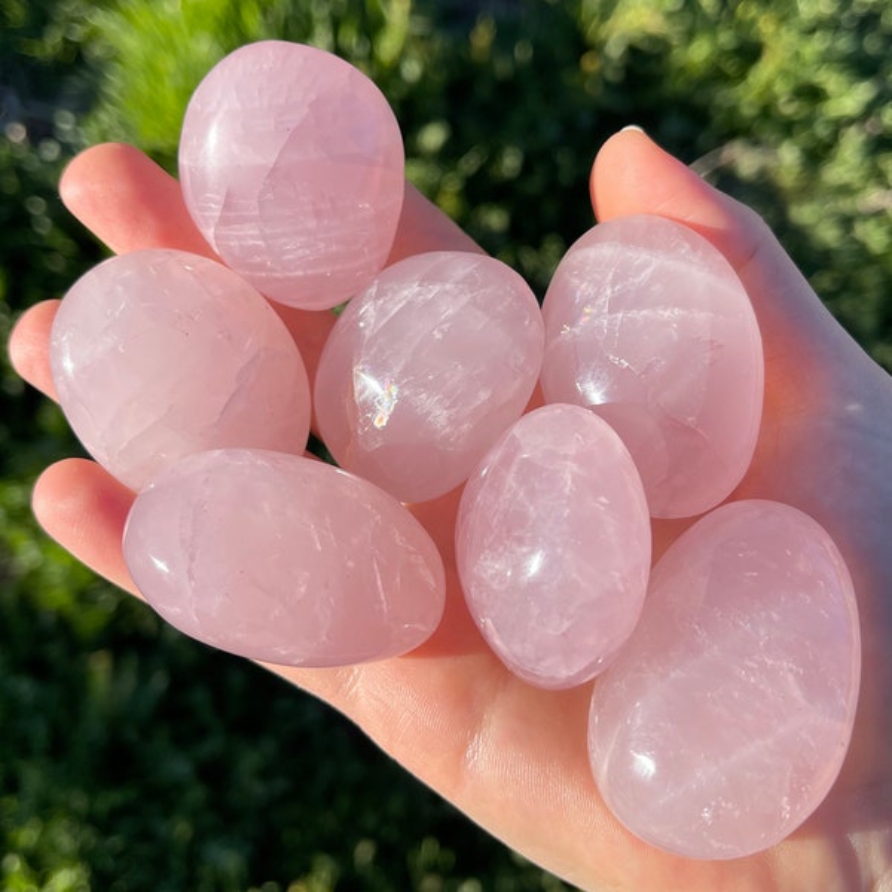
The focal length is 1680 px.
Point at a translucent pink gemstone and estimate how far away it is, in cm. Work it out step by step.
Location: (732, 686)
Endpoints: (675, 852), (791, 507)
Size in the image = sqrt((791 - 675)^2 + (852 - 507)^2) = 364 px
Physical size: about 5.8 cm
Distance = focal length * physical size / size in the image = 1680 * 5.8 / 364 = 26.8 cm
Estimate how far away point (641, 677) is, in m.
0.272
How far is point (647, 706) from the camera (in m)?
0.269
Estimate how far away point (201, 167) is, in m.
0.292
